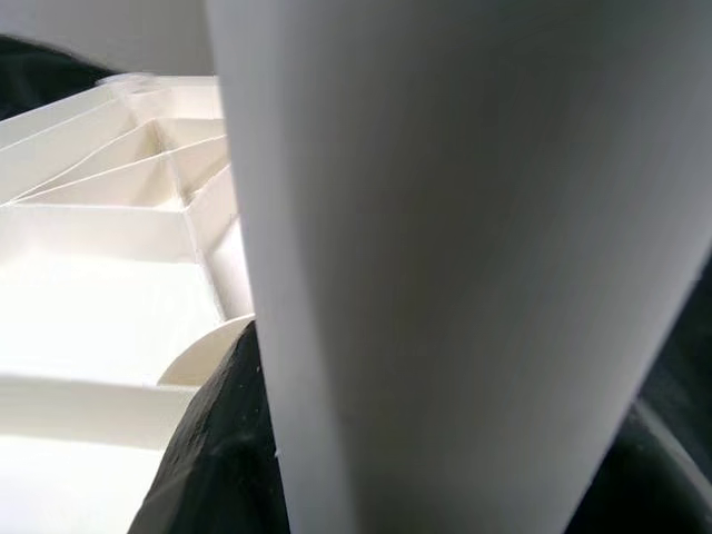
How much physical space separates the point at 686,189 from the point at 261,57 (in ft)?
0.142

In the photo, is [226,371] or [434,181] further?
[226,371]

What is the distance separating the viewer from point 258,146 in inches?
1.81

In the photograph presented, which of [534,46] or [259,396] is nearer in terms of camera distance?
[534,46]

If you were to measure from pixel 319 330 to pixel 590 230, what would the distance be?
3.4 cm

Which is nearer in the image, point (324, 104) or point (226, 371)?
point (324, 104)

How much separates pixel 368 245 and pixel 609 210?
0.085 ft

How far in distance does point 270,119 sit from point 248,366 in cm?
3.8

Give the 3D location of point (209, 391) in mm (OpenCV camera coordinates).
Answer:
(-22, 19, 67)

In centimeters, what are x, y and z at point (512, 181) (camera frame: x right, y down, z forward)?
(1.6, -0.8, 4.7)

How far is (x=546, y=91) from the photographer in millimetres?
43

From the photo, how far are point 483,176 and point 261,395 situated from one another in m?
0.041

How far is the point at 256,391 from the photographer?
0.207 feet

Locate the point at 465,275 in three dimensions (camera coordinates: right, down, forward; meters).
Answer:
(0.012, 0.002, 0.051)

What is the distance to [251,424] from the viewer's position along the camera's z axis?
0.060 metres

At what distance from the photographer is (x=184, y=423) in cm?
6.6

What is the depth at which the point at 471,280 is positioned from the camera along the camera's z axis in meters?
0.051

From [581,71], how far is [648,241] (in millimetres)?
20

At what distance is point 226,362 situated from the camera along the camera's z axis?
0.233 feet

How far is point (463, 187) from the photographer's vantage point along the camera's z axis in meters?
0.048

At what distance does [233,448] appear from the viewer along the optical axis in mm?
58
